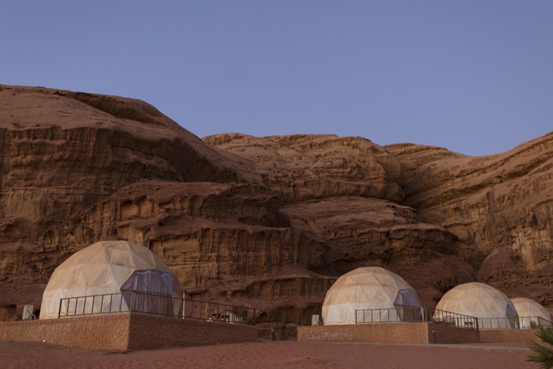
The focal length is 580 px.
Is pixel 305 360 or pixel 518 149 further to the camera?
pixel 518 149

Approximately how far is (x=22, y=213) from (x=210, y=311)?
2170 cm

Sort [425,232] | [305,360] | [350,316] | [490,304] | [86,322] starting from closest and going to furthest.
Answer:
[305,360] → [86,322] → [350,316] → [490,304] → [425,232]

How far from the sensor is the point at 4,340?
78.9ft

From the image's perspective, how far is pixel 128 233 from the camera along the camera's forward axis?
4170 centimetres

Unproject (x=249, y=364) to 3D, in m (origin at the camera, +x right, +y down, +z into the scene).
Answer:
(-0.77, 5.17, 16.72)

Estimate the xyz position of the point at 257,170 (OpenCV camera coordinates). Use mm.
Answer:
(-2564, -1882, 78670)

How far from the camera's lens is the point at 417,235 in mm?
62845

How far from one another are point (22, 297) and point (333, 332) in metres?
22.2

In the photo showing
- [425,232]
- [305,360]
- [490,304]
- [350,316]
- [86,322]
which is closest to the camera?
[305,360]

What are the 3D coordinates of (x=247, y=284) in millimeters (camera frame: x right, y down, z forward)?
(-1860, 6536, 37971)

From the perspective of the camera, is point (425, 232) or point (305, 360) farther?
point (425, 232)

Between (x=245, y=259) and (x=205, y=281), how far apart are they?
343 cm

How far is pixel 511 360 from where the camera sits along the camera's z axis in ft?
64.9

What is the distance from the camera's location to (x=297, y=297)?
39.2 metres

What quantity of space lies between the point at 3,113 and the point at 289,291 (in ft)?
96.5

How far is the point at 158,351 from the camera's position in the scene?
63.2 ft

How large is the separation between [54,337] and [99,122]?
3135cm

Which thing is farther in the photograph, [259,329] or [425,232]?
[425,232]

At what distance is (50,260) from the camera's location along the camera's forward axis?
4391 centimetres

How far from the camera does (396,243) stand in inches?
2475

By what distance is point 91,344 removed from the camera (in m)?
20.4

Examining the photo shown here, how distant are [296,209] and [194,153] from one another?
22.5 m
